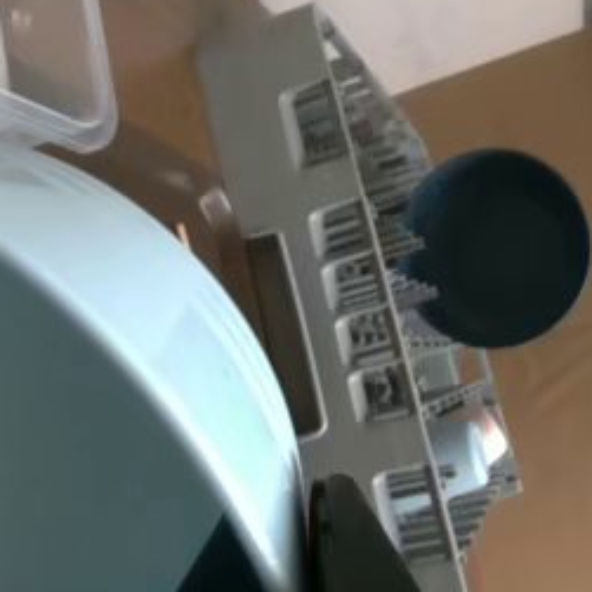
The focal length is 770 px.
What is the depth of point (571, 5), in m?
1.04
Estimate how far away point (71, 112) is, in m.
0.23
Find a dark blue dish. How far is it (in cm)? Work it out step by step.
Pixel: (498, 222)
Endpoints: (497, 149), (497, 347)
Size in the image = 347 - 149 = 198 px
Real size ≈ 20.0 cm
Depth = focal length · real size / size in the image = 770 · 20.0 / 198 = 77.8 cm
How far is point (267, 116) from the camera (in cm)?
58.1
